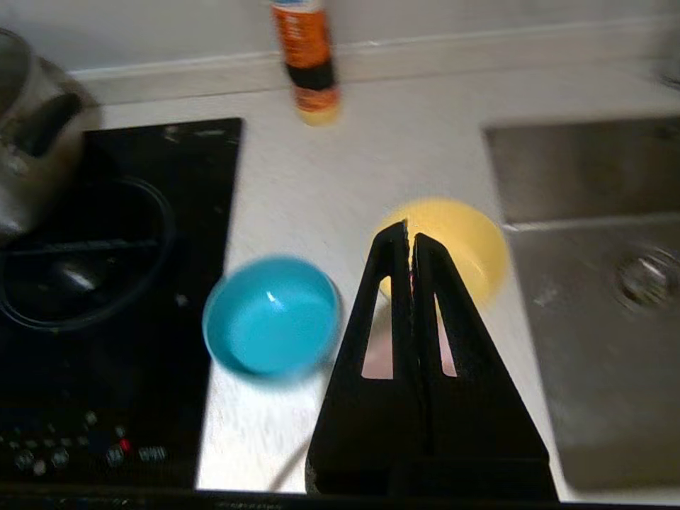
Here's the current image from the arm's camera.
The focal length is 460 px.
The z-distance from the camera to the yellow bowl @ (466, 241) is 439 millimeters.
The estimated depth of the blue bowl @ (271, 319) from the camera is 414 millimeters.
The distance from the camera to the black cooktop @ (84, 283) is 458 millimeters.
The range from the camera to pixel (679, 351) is 383 millimeters.
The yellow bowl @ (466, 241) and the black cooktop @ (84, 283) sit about 375 millimeters from each other.
